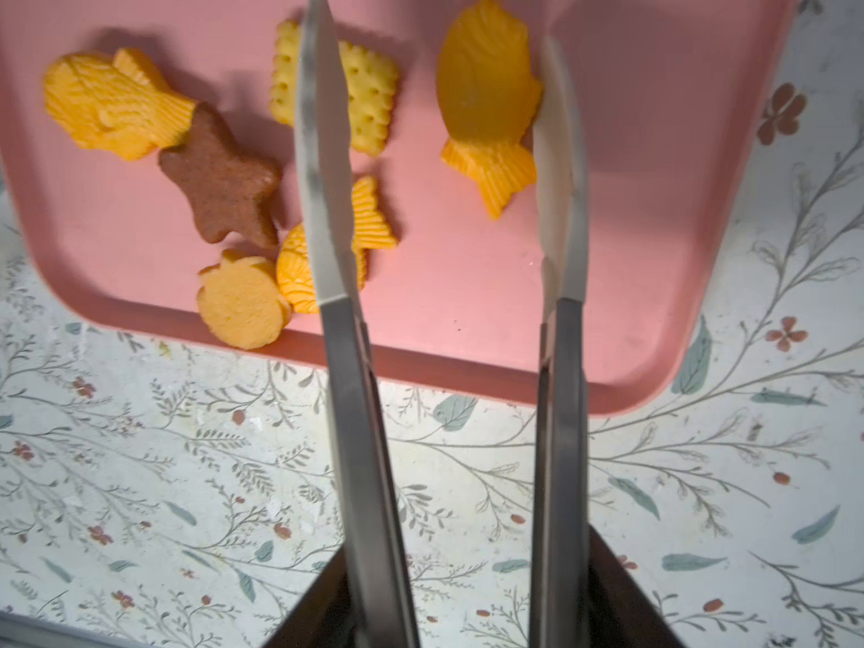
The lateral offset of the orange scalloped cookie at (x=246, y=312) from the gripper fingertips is 10.7 cm to the left.
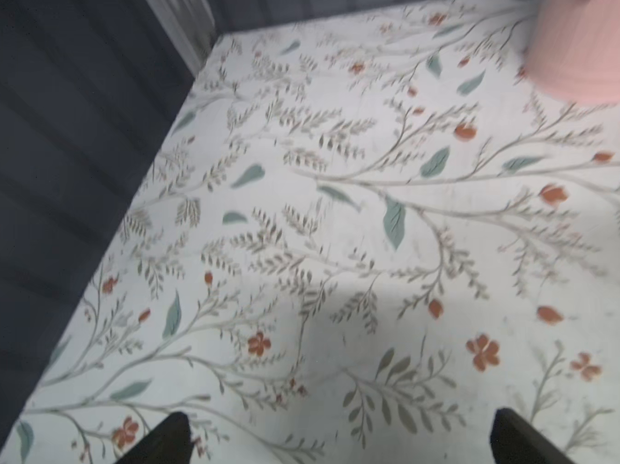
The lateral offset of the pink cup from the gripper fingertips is 16.1 cm to the right.
